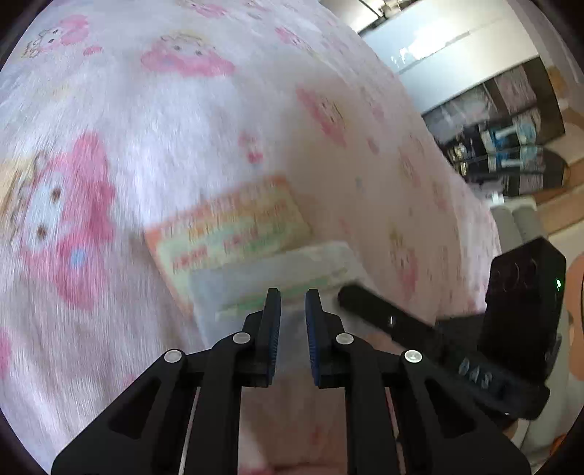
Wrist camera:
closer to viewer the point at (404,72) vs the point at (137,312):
the point at (137,312)
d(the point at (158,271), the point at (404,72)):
191.1 centimeters
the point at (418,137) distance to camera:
54.2 centimeters
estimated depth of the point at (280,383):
12.0 centimeters
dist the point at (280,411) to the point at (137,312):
10.6 centimeters
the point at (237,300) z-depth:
11.2 centimeters
